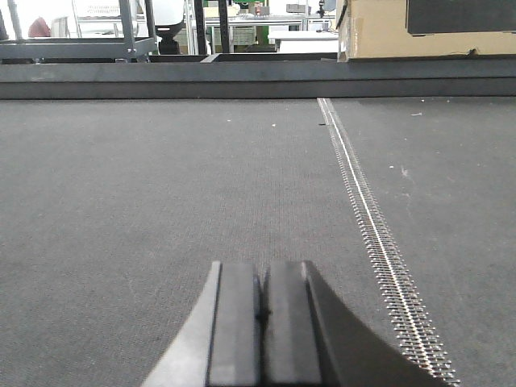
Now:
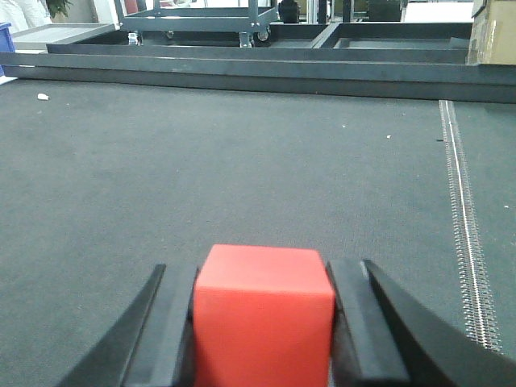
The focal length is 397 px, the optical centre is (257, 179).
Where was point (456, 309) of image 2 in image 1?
[361, 254]
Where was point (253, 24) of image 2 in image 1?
[130, 50]
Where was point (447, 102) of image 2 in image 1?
[324, 99]
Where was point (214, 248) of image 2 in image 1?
moved
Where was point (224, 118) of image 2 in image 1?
[94, 120]
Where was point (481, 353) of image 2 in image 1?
on the gripper
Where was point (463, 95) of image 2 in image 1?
[338, 92]
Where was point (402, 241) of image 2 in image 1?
[297, 204]
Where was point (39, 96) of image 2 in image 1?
out of view
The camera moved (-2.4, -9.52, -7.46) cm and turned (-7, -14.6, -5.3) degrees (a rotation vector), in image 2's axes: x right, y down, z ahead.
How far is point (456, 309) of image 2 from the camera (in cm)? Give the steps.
Same point in image 1: (361, 254)
Lens distortion: small
With the camera's turn undone = (361, 254) rotated by (7, 14.6, 5.3) degrees = (470, 225)
Parallax in y = 225 - 309 = -84 px
Pixels from centre = 225 - 179 = 46 px
Depth = (focal length * move down - pixels from centre * move ahead) / parallax = (397 * (-9.52) - 46 * (-7.46)) / (-84) = (-3779.44 - (-343.16)) / (-84) = -3436.28 / (-84) = 40.9 cm
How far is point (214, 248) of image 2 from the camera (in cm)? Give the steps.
Same point in image 1: it moved, so can't triangulate
Depth ≈ 11.7 cm
